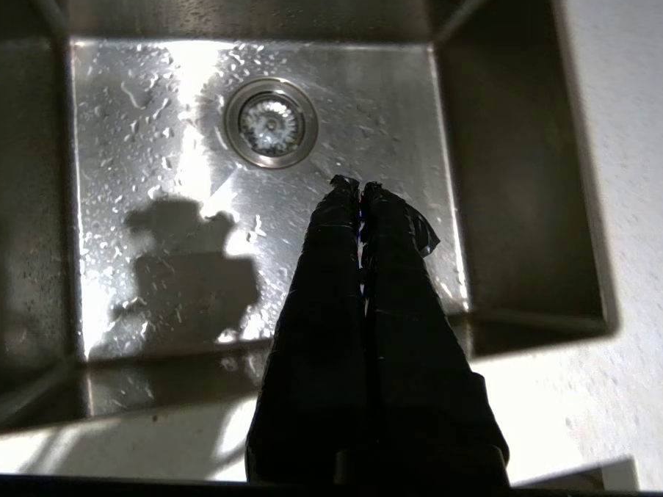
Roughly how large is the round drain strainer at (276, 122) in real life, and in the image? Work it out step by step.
Physical span ≈ 11.1 cm
Edges: (225, 122), (316, 122)
Span in pixels = 316 - 225 = 91 px
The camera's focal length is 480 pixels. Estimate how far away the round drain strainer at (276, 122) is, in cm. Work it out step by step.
Distance from the camera = focal length · physical span / span in pixels = 480 · 11.1 / 91 = 58.5 cm
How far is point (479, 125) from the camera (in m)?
0.569
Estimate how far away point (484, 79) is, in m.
0.553
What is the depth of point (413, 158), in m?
0.615
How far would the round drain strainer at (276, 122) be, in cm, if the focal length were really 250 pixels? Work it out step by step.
Distance from the camera = focal length · physical span / span in pixels = 250 · 11.1 / 91 = 30.5 cm
